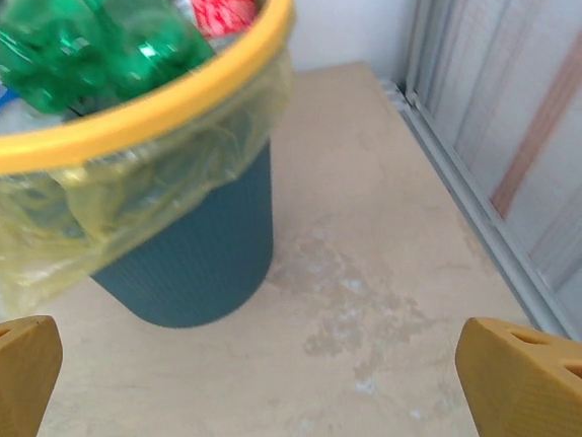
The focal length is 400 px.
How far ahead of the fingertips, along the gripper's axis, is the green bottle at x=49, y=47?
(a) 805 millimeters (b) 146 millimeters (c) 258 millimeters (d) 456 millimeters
b
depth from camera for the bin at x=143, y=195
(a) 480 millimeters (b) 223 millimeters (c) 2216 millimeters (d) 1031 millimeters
b
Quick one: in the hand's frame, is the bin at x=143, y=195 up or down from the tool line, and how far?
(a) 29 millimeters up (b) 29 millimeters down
b
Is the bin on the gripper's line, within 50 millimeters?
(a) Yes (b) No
b
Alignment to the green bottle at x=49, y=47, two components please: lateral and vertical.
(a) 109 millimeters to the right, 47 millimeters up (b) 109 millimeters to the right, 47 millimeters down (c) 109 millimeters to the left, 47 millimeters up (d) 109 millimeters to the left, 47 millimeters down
c
